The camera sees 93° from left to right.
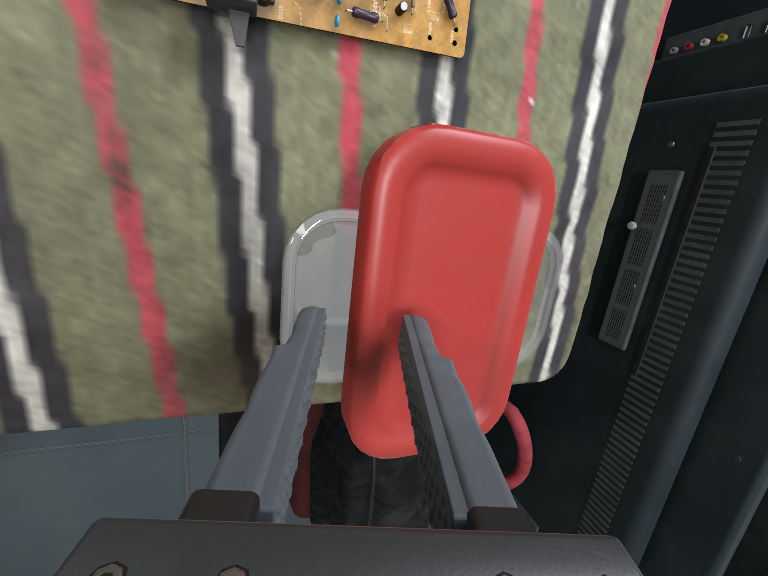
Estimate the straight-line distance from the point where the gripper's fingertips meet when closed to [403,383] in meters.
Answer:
0.043

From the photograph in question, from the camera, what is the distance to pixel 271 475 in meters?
0.076

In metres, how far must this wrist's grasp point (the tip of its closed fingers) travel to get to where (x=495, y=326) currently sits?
0.077

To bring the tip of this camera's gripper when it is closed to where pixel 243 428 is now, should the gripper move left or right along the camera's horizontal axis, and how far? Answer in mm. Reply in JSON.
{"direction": "left", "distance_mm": 24}

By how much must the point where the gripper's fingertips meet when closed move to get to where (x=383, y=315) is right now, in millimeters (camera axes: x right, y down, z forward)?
(9, -5, 2)

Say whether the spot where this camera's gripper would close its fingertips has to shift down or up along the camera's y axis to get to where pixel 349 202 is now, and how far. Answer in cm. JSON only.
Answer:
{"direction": "up", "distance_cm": 7.1}

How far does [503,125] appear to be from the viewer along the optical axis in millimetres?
245

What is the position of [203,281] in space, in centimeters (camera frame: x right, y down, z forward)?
(-10.4, -0.4, 21.2)

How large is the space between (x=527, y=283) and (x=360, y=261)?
0.297 feet

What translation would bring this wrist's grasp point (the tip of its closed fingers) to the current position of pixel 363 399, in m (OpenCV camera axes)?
(0.000, 0.037, 0.012)

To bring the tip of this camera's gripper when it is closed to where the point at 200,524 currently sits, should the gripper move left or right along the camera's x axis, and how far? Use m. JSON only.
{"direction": "left", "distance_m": 0.017}

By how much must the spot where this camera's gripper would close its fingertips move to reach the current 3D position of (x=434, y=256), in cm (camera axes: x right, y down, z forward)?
(3.3, -3.3, 0.6)

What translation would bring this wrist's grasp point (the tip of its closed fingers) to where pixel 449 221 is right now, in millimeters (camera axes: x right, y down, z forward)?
(40, -49, 3)

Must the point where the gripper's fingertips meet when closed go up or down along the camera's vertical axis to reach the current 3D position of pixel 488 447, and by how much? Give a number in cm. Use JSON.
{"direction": "down", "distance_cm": 2.1}

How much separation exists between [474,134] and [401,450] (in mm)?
162

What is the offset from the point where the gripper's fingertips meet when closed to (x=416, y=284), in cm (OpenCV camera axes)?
(2.5, -2.0, 0.7)

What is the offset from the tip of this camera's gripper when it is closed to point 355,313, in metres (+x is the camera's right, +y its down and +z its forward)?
(-0.004, -0.006, 0.004)

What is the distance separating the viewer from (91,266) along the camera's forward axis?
0.191 m

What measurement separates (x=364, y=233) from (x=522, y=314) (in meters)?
0.099

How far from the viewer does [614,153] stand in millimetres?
283
